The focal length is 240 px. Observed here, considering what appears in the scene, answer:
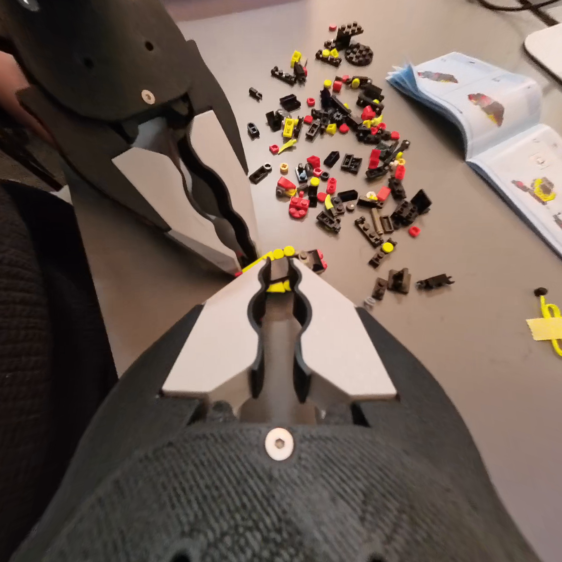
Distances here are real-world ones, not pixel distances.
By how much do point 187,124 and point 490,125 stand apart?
269 millimetres

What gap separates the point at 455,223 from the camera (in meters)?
0.204

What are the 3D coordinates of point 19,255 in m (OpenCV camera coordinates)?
(-0.146, -0.014, 0.132)

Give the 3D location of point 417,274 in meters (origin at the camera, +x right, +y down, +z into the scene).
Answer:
(0.109, -0.005, 0.189)

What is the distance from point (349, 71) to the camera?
0.259 m

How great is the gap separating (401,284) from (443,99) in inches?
7.60

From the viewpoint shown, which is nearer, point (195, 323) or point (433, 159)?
point (195, 323)

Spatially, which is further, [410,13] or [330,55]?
[410,13]

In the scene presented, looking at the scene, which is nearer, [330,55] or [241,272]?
[241,272]

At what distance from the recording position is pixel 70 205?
0.206 metres

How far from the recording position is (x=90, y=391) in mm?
152

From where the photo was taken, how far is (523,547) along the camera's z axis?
0.041 meters

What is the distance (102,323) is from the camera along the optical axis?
0.579 ft

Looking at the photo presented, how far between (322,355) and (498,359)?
17.6 centimetres

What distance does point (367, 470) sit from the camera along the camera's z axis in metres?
0.046

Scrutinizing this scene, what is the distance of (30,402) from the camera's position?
11.8cm

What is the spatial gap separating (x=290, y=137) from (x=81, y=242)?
0.203m

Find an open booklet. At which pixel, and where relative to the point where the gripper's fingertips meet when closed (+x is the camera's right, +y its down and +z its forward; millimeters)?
(486, 121), offset (191, -133, 66)
